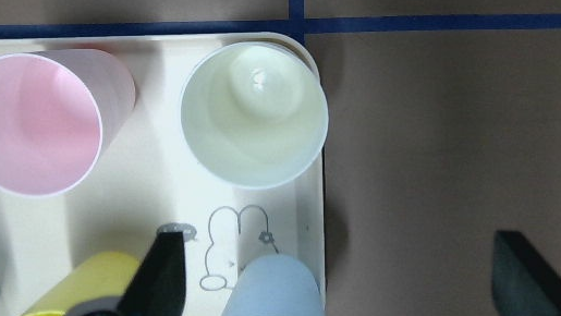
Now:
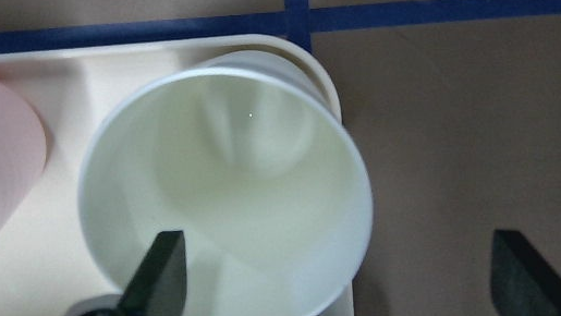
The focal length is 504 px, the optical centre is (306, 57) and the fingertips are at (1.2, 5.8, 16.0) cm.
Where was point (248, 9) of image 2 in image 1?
[266, 17]
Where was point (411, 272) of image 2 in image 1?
[363, 195]
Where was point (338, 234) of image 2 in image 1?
[308, 145]
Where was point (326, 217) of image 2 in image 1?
[303, 139]
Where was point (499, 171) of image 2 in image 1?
[421, 129]
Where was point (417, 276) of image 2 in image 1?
[367, 197]
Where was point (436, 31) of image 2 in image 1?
[382, 36]
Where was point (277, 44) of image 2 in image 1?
[283, 39]
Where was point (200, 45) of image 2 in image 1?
[237, 37]
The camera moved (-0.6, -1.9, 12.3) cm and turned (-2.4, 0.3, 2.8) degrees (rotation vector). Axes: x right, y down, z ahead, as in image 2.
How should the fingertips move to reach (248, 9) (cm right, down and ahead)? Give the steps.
Match in image 1: (266, 17)
Lens distortion: small
Without the rotation = (266, 17) rotated by (2.4, -0.3, -2.8) degrees = (261, -2)
Parallax in x = 261 − 248 = 13 px
Pixels from centre = 261 − 306 = -45 px
Depth = (focal length × move right − pixels from centre × move ahead) / parallax = (504 × (-0.6) − (-45) × 12.3) / 13 = (-302.4 − (-553.5)) / 13 = 251.1 / 13 = 19.3 cm
Right of the camera = (x − centre x) × depth / focal length = (248 − 306) × 19.3 / 504 = -2.2 cm
Down from the camera = (y − centre y) × depth / focal length = (9 − 57) × 19.3 / 504 = -1.8 cm
From the fingertips = (right, down, depth) − fingertips = (-2.2, -1.8, 19.3) − (1.2, 5.8, 16.0) = (-3.4, -7.6, 3.3) cm
Between the fingers? no
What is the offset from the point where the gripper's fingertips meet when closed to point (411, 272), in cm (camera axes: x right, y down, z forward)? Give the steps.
Match in image 1: (363, 195)
Lens distortion: small
Without the rotation = (363, 195) rotated by (2.4, -0.3, -2.8) degrees = (366, 170)
Parallax in y = 170 − 272 = -102 px
Pixels from centre = 170 − 57 = 113 px
Depth = (focal length × move down − pixels from centre × move ahead) / parallax = (504 × (-1.9) − 113 × 12.3) / (-102) = (-957.6 − 1389.9) / (-102) = -2347.5 / (-102) = 23.0 cm
Right of the camera = (x − centre x) × depth / focal length = (411 − 306) × 23.0 / 504 = 4.8 cm
Down from the camera = (y − centre y) × depth / focal length = (272 − 57) × 23.0 / 504 = 9.8 cm
From the fingertips = (right, down, depth) − fingertips = (4.8, 9.8, 23.0) − (1.2, 5.8, 16.0) = (3.6, 4.0, 7.0) cm
Between the fingers? no
